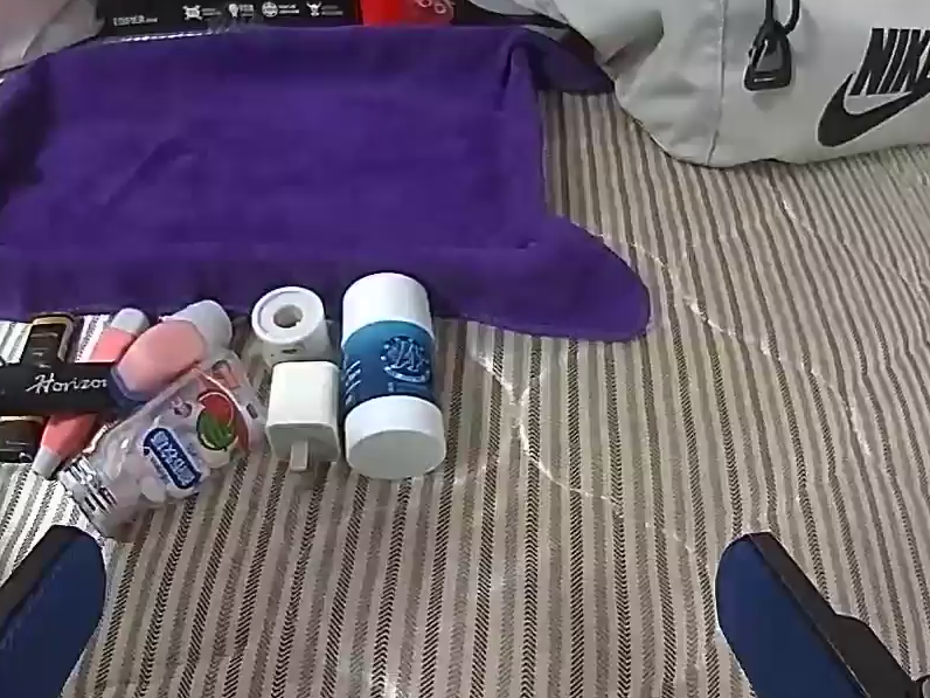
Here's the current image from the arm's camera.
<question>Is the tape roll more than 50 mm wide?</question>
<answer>no</answer>
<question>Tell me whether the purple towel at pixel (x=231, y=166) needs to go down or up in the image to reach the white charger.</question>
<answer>down</answer>
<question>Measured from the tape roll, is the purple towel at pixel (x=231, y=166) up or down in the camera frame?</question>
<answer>up</answer>
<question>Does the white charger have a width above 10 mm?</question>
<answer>yes</answer>
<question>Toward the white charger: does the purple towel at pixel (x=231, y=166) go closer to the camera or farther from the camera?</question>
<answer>closer</answer>
